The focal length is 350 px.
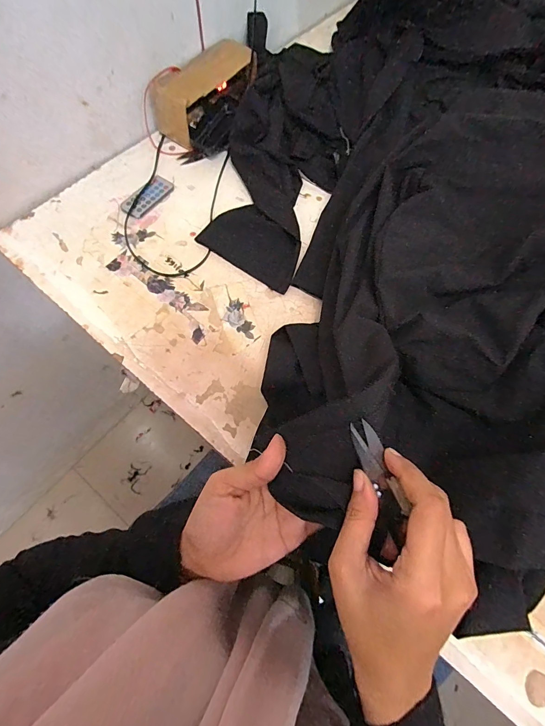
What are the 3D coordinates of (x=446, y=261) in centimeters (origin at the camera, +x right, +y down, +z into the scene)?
(19.1, -11.3, 38.8)

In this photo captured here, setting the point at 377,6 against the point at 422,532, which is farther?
the point at 377,6

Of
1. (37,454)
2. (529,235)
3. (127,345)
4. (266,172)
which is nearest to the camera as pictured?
(529,235)

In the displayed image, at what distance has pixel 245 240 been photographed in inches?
20.13

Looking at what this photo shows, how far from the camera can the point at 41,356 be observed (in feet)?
2.37

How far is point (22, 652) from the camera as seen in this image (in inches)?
6.74

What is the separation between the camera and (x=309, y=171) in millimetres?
540

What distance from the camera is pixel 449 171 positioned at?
41.9 cm

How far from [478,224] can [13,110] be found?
57.6 cm

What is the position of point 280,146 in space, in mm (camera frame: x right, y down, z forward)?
(12, -337, 538)

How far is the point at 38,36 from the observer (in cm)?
39.9

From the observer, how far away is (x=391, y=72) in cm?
55.5

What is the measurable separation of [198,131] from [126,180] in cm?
14.4

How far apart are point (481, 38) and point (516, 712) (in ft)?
2.98

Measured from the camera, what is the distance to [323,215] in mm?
512

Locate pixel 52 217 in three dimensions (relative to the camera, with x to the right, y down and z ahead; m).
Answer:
(-0.326, -0.215, 0.508)

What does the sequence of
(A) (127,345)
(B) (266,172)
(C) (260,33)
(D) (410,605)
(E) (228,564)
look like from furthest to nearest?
(C) (260,33), (B) (266,172), (A) (127,345), (E) (228,564), (D) (410,605)

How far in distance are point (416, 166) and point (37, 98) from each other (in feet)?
1.60

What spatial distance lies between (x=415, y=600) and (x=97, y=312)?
455mm

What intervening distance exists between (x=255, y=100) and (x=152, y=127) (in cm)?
17.7

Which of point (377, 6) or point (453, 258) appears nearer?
point (453, 258)

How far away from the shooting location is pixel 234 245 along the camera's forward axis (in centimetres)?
50.8

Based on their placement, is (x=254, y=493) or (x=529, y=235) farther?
(x=529, y=235)
